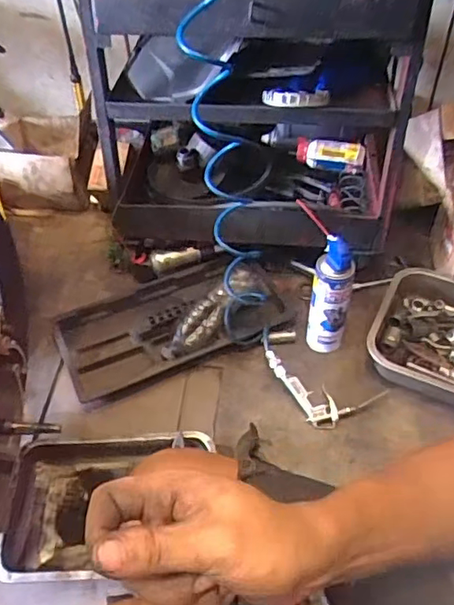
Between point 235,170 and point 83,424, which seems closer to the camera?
point 83,424

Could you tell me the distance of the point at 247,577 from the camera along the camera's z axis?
280 mm

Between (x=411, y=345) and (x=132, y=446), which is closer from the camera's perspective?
(x=132, y=446)

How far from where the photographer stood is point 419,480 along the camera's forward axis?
1.323 feet

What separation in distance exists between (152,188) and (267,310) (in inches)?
15.52

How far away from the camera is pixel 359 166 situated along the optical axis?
48.94 inches

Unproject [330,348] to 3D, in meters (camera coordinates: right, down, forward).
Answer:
(0.198, 0.088, 1.079)

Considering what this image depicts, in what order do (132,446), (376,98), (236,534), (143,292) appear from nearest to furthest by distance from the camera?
1. (236,534)
2. (132,446)
3. (376,98)
4. (143,292)

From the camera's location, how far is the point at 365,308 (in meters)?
1.172

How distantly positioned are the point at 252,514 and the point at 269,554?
0.021 metres

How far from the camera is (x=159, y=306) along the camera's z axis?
46.60 inches

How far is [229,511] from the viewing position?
0.287m

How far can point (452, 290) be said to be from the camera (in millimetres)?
1148

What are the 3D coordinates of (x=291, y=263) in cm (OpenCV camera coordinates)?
(14.1, -8.6, 124.2)

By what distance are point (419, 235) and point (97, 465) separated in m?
0.975

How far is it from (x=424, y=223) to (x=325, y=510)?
1219 millimetres

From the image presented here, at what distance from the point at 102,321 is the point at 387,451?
1.942 ft

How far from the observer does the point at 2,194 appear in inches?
56.47

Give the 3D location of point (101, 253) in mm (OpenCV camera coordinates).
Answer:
(-298, -117, 1332)

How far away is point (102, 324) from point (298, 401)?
41.6cm

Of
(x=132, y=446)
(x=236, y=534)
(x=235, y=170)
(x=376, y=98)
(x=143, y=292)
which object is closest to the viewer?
(x=236, y=534)

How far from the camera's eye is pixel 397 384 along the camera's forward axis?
3.363 ft

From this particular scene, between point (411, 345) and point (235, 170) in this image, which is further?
point (235, 170)
